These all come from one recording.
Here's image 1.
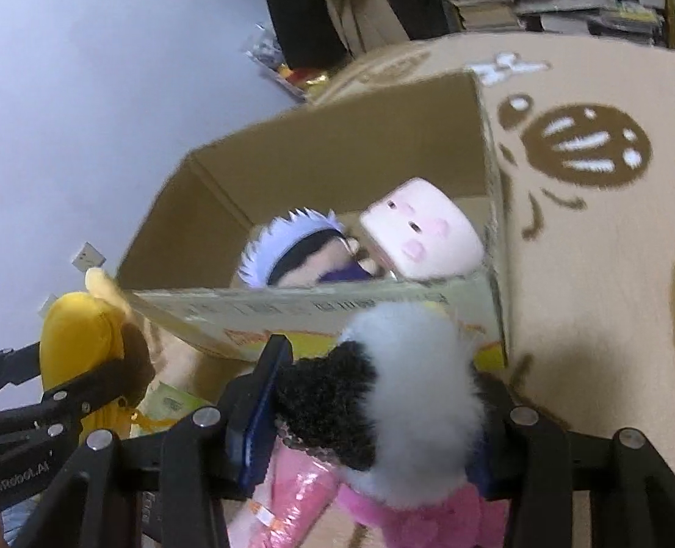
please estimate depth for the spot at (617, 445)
6.0 cm
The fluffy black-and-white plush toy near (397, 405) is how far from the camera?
8.0 cm
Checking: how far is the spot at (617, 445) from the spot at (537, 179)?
24.8 cm
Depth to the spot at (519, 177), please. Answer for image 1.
26.8 cm
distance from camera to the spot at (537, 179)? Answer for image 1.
25.9 cm
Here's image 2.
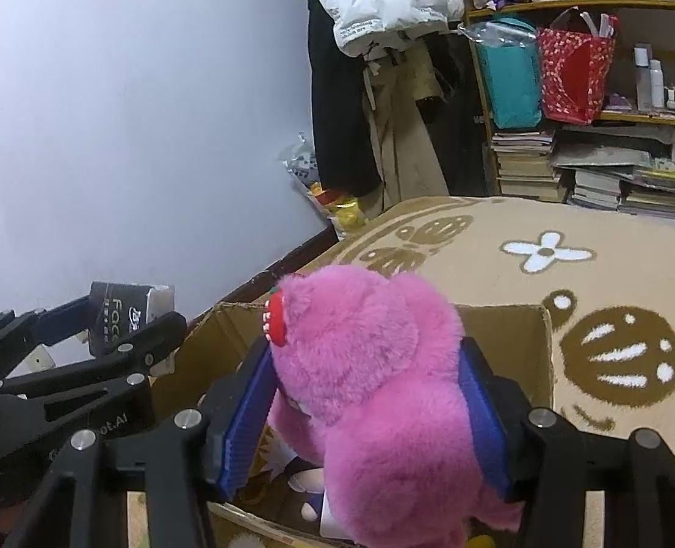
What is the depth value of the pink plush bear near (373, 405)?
9.7 cm
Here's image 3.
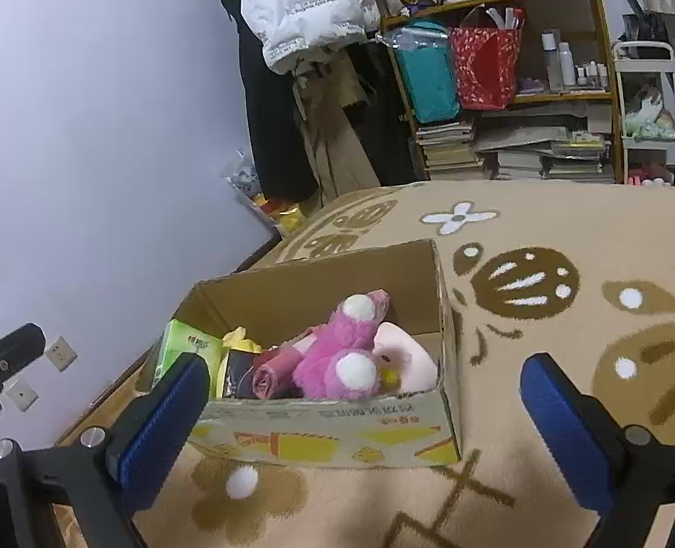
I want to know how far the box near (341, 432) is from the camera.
23.0 cm
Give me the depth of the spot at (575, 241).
37.9 cm
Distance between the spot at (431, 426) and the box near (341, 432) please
5.8 cm
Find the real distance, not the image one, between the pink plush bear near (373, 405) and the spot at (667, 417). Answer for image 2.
25.9 cm
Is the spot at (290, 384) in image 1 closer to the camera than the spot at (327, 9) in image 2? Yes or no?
yes
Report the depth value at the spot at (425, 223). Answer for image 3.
53.0 cm
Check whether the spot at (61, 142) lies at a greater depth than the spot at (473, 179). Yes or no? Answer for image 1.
yes
